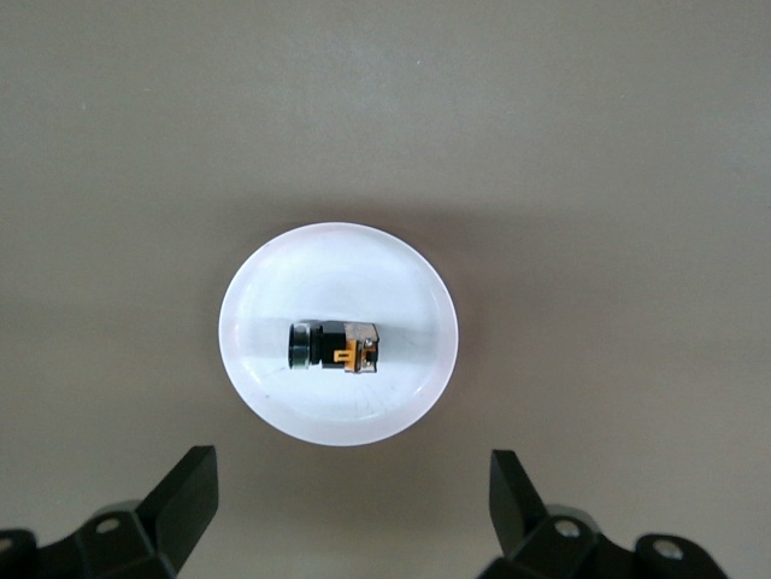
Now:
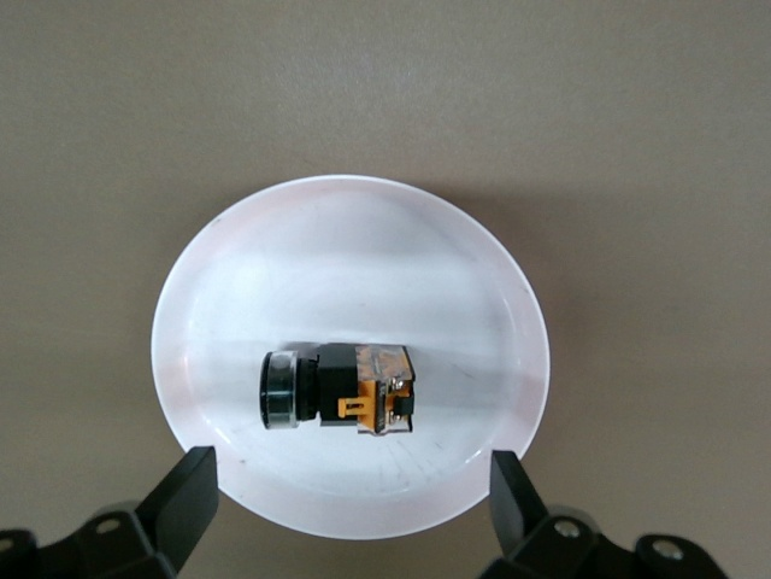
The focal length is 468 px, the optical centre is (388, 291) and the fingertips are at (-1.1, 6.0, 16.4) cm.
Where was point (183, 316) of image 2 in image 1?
[237, 302]
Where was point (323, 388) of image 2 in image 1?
[325, 345]
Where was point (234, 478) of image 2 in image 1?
[262, 406]
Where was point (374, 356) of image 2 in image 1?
[355, 328]
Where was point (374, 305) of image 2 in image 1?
[356, 298]
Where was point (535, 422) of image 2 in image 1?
[449, 373]
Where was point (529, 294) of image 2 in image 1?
[447, 295]
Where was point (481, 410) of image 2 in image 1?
[418, 365]
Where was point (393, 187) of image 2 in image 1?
[370, 230]
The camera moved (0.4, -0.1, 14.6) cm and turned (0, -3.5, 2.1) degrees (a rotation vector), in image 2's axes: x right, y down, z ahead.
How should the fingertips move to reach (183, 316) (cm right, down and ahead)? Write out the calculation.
Match in image 1: (237, 302)
Lens distortion: small
Corrected for the turn = (237, 302) rotated by (0, 3.5, -2.1) degrees = (268, 307)
Shift in x = 268 − 183 = 85 px
Pixels from centre = 268 − 388 = -120 px
Depth = (focal length × move right − pixels from centre × move ahead) ÷ shift = (468 × 0.4 − (-120) × 14.6) ÷ 85 = (187.2 − (-1752)) ÷ 85 = 1939.2 ÷ 85 = 22.8 cm
Right of the camera = (x − centre x) × depth ÷ focal length = (183 − 388) × 22.8 ÷ 468 = -10.0 cm
Down from the camera = (y − centre y) × depth ÷ focal length = (316 − 291) × 22.8 ÷ 468 = 1.2 cm
From the fingertips = (right, down, depth) − fingertips = (-10.0, 1.2, 22.8) − (-1.1, 6.0, 16.4) = (-8.9, -4.8, 6.4) cm
Between the fingers? no
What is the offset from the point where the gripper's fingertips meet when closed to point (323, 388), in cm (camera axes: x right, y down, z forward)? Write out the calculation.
Match in image 1: (325, 345)
Lens distortion: small
Corrected for the turn = (325, 345) rotated by (0, 3.5, -2.1) degrees = (356, 346)
Shift in y = 346 − 388 = -42 px
Pixels from centre = 346 − 291 = 55 px
Depth = (focal length × move down − pixels from centre × move ahead) ÷ shift = (468 × (-0.1) − 55 × 14.6) ÷ (-42) = (-46.8 − 803) ÷ (-42) = -849.8 ÷ (-42) = 20.2 cm
Right of the camera = (x − centre x) × depth ÷ focal length = (323 − 388) × 20.2 ÷ 468 = -2.8 cm
Down from the camera = (y − centre y) × depth ÷ focal length = (388 − 291) × 20.2 ÷ 468 = 4.2 cm
From the fingertips = (right, down, depth) − fingertips = (-2.8, 4.2, 20.2) − (-1.1, 6.0, 16.4) = (-1.7, -1.8, 3.8) cm
Between the fingers? no
